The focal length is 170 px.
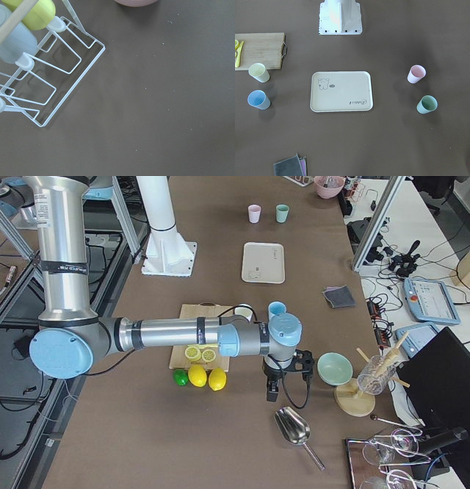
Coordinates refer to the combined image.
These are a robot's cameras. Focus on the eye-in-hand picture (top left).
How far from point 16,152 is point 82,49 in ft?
0.886

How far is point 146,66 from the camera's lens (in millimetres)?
380

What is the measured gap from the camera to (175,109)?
1.189ft

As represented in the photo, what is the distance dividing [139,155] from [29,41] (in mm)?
304

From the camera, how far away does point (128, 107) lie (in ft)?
1.212

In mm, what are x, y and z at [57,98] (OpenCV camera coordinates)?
(-135, 20, 383)

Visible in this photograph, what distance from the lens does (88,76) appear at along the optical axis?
386 millimetres

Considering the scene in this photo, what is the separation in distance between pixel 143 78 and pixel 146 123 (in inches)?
3.86

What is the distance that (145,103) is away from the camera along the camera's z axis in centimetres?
36.8

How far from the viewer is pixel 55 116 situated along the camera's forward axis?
0.377 meters

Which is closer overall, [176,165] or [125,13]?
[176,165]

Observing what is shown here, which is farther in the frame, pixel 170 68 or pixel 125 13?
pixel 125 13

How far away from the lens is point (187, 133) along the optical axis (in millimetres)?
354

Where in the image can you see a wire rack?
(55, 73)

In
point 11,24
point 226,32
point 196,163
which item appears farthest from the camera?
point 226,32

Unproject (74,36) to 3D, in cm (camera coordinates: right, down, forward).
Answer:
(-10.3, -12.3, 40.1)

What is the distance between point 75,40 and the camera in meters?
0.400

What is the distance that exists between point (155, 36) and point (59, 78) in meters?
0.238
